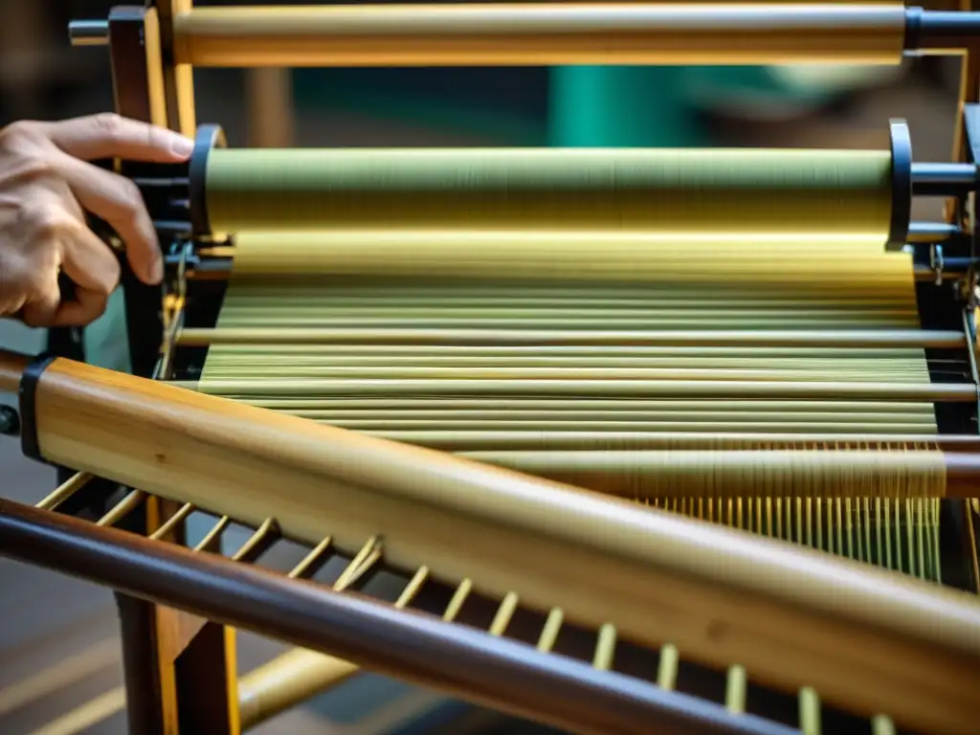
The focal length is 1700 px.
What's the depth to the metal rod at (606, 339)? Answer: About 98.0 cm.
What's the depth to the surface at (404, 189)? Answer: About 99.1 cm.
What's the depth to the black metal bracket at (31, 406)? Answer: About 90.7 cm.
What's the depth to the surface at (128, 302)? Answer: About 101.9 cm.
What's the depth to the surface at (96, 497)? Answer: About 99.4 cm.
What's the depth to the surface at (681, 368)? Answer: About 96.8 cm.
